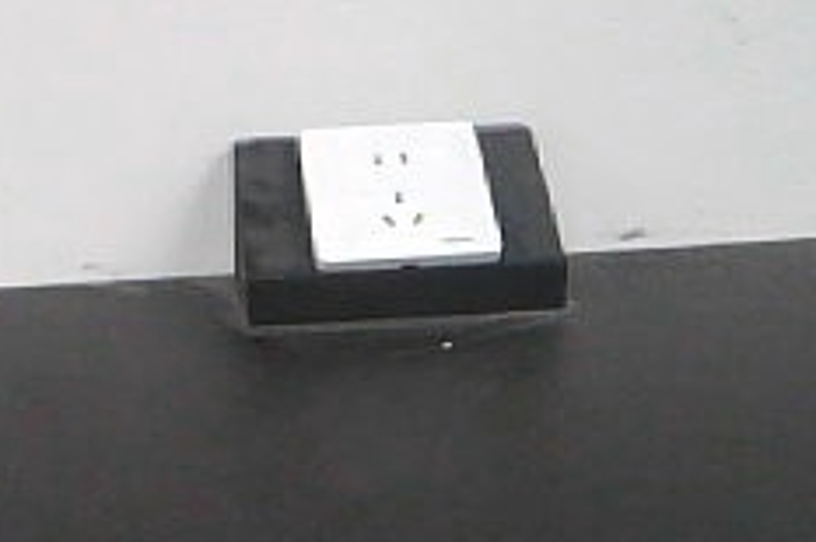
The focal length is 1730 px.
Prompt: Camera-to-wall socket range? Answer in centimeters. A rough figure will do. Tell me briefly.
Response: Close to 81 centimetres.

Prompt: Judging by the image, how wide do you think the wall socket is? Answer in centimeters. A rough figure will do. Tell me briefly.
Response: 8 centimetres

